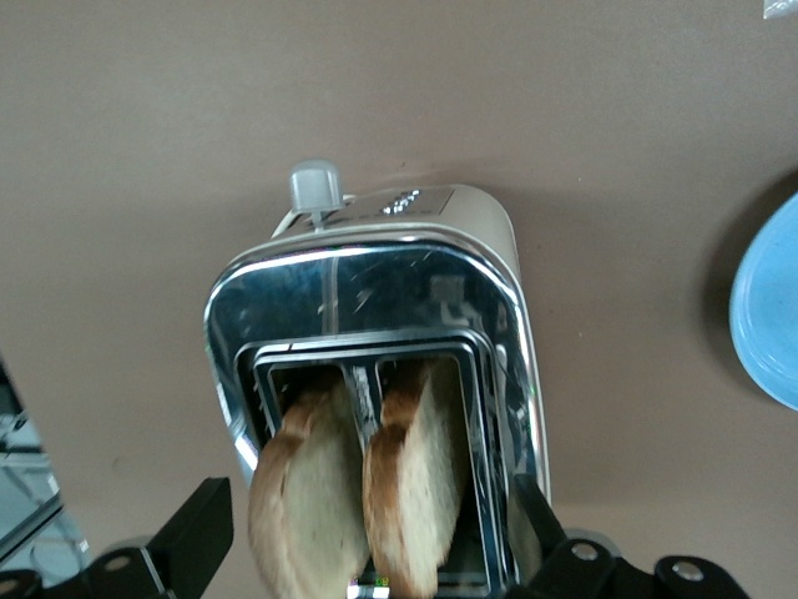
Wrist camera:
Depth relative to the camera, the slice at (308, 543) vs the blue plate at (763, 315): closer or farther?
closer
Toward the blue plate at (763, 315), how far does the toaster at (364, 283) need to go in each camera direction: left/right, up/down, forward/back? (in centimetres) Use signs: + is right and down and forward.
(27.4, 1.6, 14.3)
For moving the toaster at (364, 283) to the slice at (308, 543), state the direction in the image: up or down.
down
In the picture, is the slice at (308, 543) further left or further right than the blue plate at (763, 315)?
left
